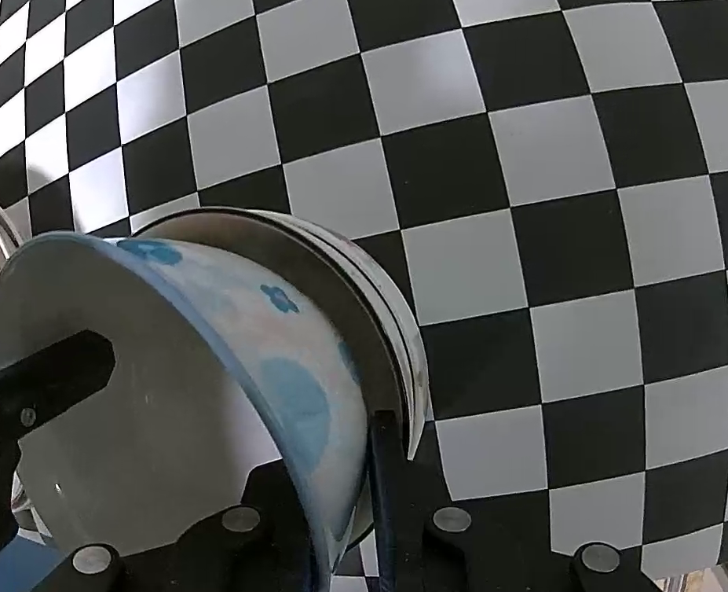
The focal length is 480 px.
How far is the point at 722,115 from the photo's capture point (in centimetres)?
14.9

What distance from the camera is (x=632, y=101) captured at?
15.9 cm

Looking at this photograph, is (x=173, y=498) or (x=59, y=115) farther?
(x=59, y=115)

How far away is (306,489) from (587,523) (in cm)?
16.4

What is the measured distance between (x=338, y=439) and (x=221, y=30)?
0.658 ft

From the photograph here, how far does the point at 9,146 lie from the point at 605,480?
1.261 feet

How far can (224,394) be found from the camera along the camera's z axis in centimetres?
14.3

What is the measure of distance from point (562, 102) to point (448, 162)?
5.3 centimetres

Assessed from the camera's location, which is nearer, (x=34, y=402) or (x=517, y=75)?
(x=34, y=402)

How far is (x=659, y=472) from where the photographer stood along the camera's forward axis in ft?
0.55

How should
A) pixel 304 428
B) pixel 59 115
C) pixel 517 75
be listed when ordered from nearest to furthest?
pixel 304 428
pixel 517 75
pixel 59 115

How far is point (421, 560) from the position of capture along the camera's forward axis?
2.77 inches

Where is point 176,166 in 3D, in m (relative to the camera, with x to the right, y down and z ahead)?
(-0.088, -0.062, 0.212)

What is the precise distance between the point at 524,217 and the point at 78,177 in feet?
0.75

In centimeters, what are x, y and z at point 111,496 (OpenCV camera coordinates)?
(-8.1, 6.5, 13.1)

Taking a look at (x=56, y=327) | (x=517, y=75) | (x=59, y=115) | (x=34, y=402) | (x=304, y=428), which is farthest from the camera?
(x=59, y=115)

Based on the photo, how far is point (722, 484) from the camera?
160mm

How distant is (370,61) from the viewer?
7.25 inches

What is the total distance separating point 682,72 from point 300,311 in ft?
0.59

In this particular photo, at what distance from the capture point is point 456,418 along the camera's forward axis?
7.44 inches

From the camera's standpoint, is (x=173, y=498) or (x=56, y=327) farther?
(x=173, y=498)

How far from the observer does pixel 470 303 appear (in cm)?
18.4

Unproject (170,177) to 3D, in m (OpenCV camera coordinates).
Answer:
(-0.092, -0.057, 0.213)
